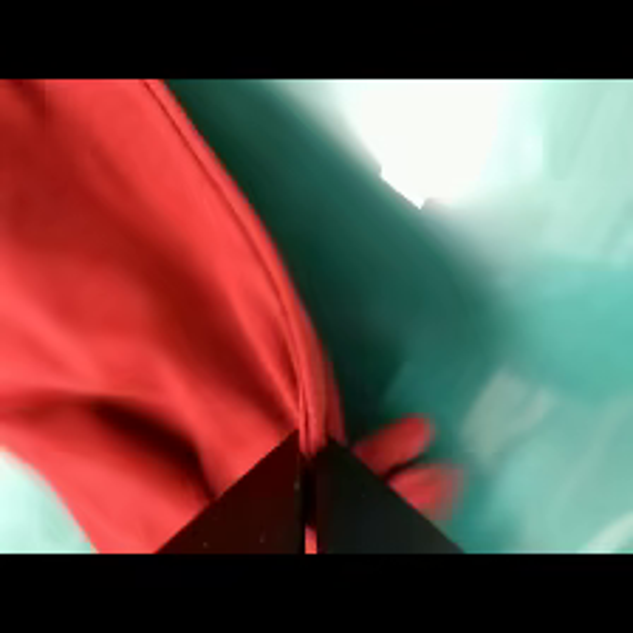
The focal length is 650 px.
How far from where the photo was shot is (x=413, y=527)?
4.38 inches

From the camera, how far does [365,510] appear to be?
11.8cm

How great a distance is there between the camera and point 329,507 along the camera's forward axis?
12.1cm

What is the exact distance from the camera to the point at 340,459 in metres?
0.144

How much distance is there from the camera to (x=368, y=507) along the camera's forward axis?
0.391ft
